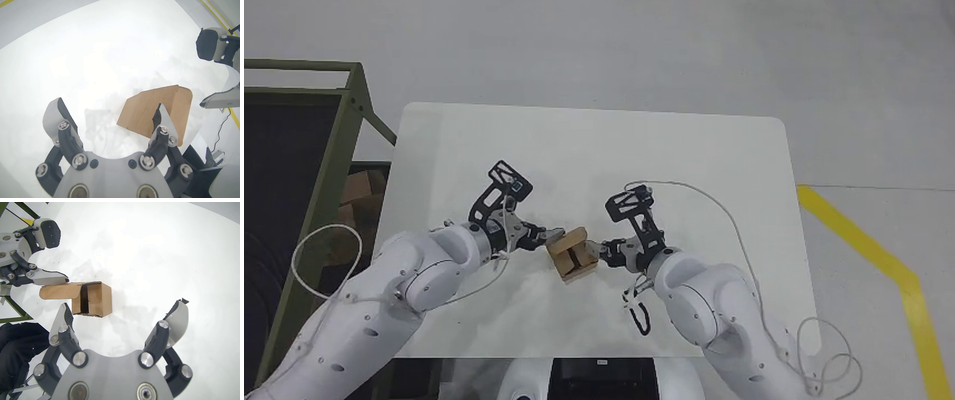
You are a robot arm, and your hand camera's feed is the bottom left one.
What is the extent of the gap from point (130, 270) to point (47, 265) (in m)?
0.325

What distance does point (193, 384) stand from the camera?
0.726ft

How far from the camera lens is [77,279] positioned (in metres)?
0.313

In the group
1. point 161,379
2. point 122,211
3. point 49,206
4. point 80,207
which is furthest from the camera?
point 49,206

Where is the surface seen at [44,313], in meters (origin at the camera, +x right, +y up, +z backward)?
(-0.276, -0.063, -0.344)

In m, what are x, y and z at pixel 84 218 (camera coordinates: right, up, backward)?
(-0.111, 0.286, -0.311)

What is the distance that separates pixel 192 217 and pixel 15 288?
0.726 metres

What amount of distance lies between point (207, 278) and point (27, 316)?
0.836 metres

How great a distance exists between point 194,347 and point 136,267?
0.276 metres

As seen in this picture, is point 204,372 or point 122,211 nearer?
point 204,372

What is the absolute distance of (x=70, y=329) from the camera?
0.082m

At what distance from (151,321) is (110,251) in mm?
252

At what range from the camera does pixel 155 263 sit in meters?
0.254

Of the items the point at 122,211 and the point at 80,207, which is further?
the point at 80,207

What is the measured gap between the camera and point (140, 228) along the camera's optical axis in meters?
0.265

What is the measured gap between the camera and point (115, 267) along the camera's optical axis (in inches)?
11.10

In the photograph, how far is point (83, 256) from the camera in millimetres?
310

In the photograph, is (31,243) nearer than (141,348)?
Yes

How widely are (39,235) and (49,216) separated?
331 mm

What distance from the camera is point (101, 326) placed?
0.290 m

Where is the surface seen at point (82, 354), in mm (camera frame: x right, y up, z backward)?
(-22, -38, -59)

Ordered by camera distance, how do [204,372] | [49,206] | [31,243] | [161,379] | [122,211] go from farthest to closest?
1. [49,206]
2. [122,211]
3. [204,372]
4. [31,243]
5. [161,379]

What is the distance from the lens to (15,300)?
39.0cm
